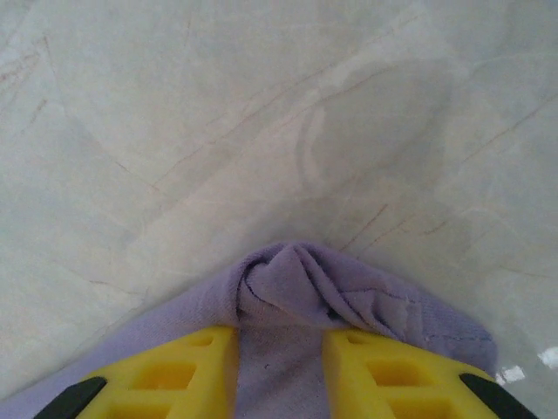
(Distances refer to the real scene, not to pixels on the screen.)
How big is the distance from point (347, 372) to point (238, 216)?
0.152 feet

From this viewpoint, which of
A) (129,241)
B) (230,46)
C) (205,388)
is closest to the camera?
(205,388)

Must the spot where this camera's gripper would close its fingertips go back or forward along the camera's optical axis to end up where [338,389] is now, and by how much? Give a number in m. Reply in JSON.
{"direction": "back", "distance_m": 0.019}

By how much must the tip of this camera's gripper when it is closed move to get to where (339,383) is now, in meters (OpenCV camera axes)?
(0.012, 0.002, -0.020)

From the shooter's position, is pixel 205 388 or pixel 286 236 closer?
pixel 205 388

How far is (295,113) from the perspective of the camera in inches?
3.20

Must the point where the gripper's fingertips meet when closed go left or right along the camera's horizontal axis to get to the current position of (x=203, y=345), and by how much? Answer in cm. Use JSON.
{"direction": "left", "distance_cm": 1.8}

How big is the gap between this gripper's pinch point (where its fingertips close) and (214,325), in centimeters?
1.9

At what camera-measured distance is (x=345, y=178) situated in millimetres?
82

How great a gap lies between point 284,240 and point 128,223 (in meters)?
0.05

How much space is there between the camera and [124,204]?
3.98 inches

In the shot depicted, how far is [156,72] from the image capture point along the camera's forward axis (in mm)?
88

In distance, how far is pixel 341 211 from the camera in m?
0.08

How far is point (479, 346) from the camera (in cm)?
8.2

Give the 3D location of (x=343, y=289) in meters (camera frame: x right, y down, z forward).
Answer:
(0.017, 0.019, 0.085)

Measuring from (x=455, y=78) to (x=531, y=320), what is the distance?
0.190ft

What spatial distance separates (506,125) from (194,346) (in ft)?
0.27

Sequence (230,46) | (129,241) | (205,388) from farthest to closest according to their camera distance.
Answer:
(129,241) → (230,46) → (205,388)

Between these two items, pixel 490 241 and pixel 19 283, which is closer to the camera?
pixel 490 241

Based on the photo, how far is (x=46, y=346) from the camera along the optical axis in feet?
0.42

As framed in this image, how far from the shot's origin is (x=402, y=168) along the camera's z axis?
0.08m

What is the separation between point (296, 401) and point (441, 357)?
0.05 m

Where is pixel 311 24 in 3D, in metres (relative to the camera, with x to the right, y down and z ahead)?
(0.008, -0.041, 0.075)

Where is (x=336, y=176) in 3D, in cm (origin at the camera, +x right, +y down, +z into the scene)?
(1.5, -0.8, 8.2)

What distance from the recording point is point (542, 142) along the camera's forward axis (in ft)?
0.23

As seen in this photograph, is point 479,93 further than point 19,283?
No
